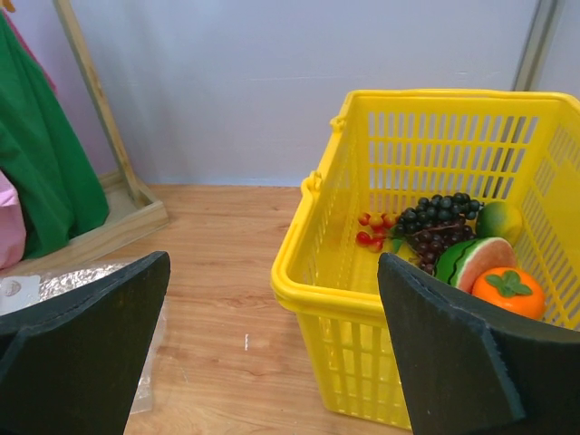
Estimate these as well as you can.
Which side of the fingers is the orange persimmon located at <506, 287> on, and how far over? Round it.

29 cm to the right

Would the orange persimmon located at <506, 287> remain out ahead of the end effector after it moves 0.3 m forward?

no

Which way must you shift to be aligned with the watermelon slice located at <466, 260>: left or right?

right

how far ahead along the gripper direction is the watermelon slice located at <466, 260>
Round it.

18 cm

